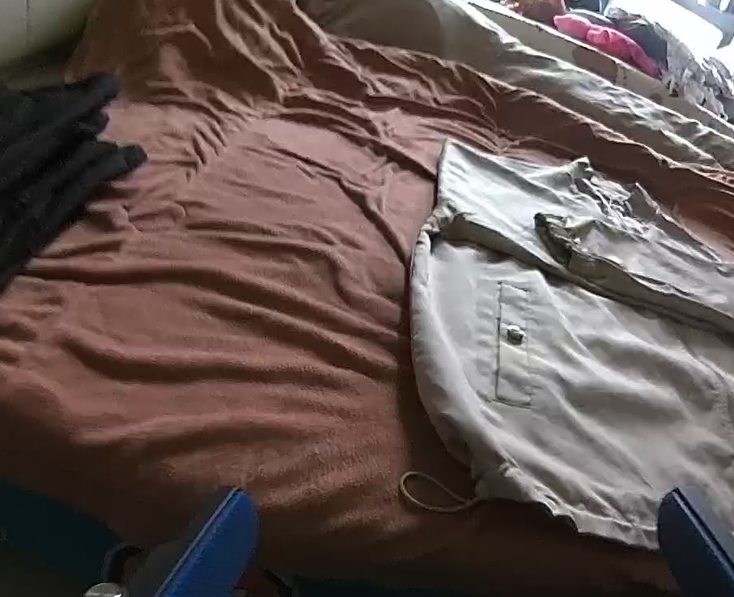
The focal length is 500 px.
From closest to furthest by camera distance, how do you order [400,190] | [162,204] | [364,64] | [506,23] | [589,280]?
[162,204] → [589,280] → [400,190] → [364,64] → [506,23]

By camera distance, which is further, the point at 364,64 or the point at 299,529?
the point at 364,64

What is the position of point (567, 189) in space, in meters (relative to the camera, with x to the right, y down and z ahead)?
(0.324, -0.186, 0.764)

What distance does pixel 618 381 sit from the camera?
37.8 centimetres

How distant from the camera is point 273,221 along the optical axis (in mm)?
461

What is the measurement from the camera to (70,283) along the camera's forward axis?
0.332 m

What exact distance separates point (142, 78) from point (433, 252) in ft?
1.826

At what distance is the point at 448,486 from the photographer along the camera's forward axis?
0.905ft

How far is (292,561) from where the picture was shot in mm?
242

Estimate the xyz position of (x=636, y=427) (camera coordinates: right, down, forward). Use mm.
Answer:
(211, 100, 342)

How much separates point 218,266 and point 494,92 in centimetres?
79.6

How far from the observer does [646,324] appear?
1.584 feet

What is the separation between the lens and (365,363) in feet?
1.131

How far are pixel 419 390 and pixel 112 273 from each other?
24.9cm

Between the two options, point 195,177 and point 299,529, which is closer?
point 299,529

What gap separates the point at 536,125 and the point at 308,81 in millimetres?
462

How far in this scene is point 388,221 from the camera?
509 mm

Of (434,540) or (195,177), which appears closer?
(434,540)

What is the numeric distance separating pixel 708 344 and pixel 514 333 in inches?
11.64

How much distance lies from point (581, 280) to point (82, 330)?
0.483 meters

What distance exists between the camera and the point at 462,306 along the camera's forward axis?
1.375ft

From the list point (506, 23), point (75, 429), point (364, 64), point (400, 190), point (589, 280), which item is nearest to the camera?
point (75, 429)

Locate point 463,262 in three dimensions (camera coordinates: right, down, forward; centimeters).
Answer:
(9.2, -3.5, 47.3)
